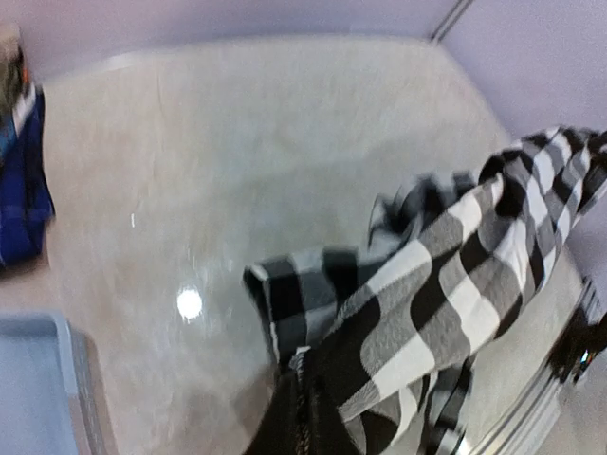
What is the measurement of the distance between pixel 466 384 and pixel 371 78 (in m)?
0.503

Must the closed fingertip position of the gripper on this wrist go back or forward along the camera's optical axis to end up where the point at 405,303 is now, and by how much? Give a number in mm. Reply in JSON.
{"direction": "forward", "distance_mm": 53}

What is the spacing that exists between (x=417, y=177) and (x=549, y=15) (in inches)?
20.68

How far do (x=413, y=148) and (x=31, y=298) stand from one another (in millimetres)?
551

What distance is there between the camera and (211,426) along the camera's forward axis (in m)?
0.259

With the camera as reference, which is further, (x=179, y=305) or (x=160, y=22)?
(x=160, y=22)

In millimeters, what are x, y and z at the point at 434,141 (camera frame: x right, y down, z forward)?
(230, -139, 513)

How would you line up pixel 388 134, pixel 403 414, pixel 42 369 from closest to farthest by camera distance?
pixel 403 414 → pixel 42 369 → pixel 388 134

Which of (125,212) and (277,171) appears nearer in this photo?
(125,212)

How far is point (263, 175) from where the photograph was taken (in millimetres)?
379

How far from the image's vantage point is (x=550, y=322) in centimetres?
46.0

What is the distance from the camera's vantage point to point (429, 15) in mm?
639

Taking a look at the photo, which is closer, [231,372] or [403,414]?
[403,414]

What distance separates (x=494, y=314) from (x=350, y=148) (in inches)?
12.11

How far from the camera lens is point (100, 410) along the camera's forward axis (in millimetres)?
228

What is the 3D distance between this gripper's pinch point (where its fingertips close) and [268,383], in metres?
0.229

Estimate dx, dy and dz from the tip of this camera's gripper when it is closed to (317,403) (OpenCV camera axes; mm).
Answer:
(4, -6, -19)

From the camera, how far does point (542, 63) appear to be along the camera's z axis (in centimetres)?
52.0

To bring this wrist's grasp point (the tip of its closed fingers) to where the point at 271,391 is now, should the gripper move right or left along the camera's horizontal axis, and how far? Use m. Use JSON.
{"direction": "left", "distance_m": 0.030}

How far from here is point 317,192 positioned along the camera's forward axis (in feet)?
1.292

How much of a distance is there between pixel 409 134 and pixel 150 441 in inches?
21.37

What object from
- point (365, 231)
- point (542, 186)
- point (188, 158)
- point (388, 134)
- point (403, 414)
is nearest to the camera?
point (403, 414)

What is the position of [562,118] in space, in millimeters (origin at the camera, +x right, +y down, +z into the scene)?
(576, -230, 524)

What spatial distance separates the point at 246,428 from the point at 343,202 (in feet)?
0.931

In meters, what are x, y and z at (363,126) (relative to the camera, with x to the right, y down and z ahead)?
(0.094, -0.145, 0.466)

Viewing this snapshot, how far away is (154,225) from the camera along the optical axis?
315 millimetres

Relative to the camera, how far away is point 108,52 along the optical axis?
379 millimetres
